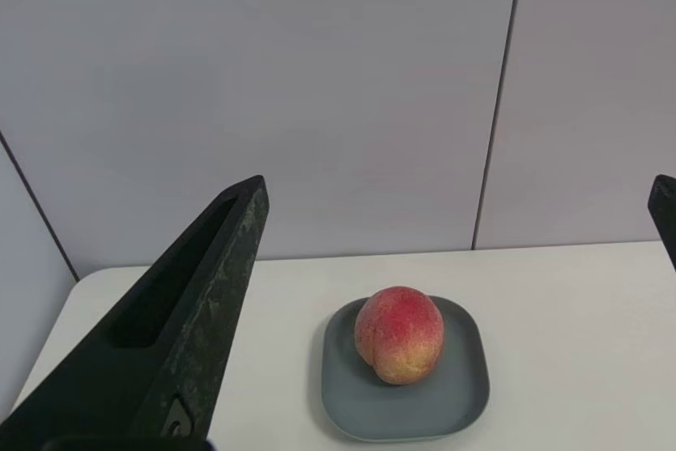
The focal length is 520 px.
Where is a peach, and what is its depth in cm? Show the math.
Location: (399, 327)
Opposite edges: (369, 298), (432, 369)
Size in the image = √((432 - 369)² + (369 - 298)²) = 95 px
Real size ≈ 7.4 cm
Distance from the camera = focal length × real size / size in the image = 520 × 7.4 / 95 = 40.5 cm
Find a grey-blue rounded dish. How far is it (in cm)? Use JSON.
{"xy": [380, 412], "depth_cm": 40.9}
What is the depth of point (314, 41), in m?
0.39
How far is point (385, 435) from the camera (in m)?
0.40
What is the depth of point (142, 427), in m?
0.07
